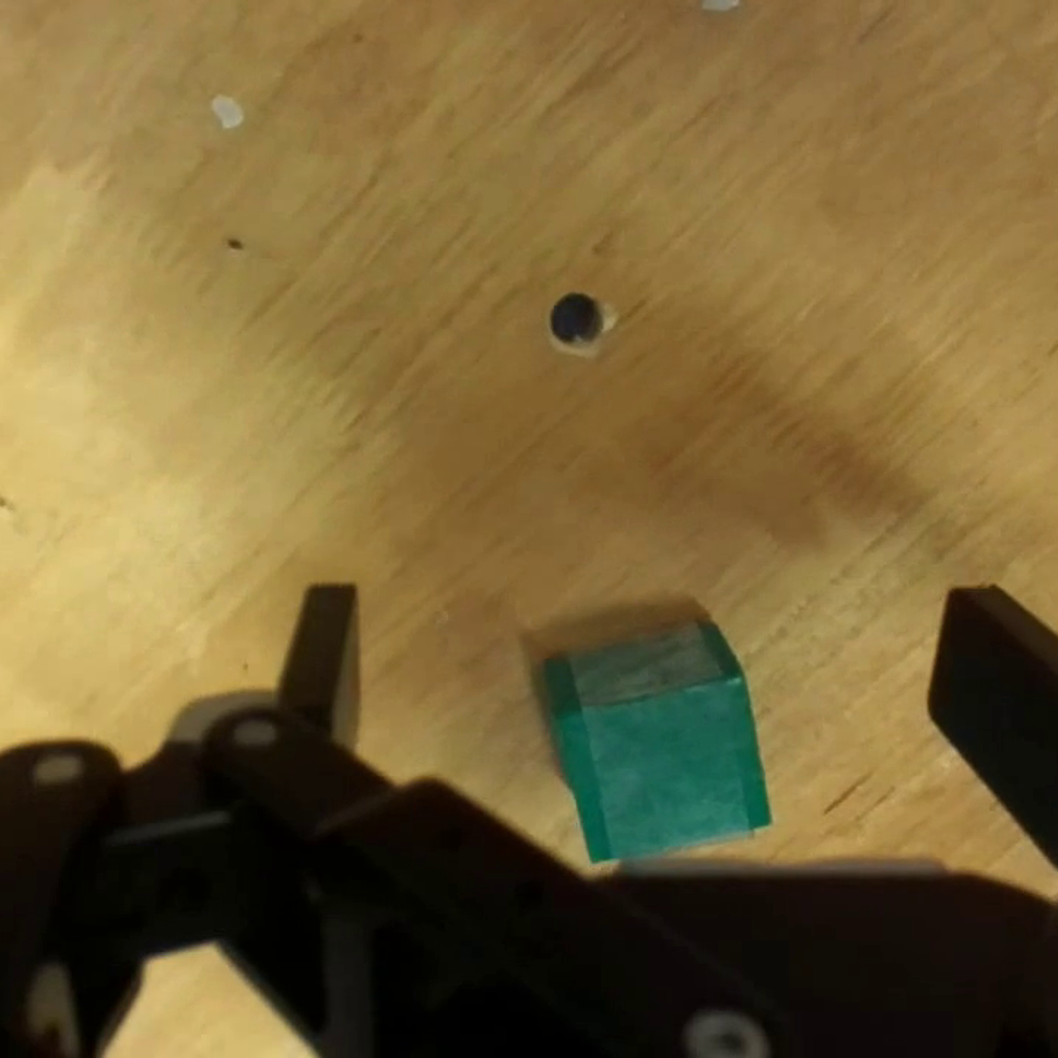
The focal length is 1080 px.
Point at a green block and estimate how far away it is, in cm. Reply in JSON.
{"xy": [645, 695], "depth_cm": 18.6}
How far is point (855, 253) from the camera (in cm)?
18.7
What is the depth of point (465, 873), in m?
0.086
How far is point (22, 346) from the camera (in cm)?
19.1
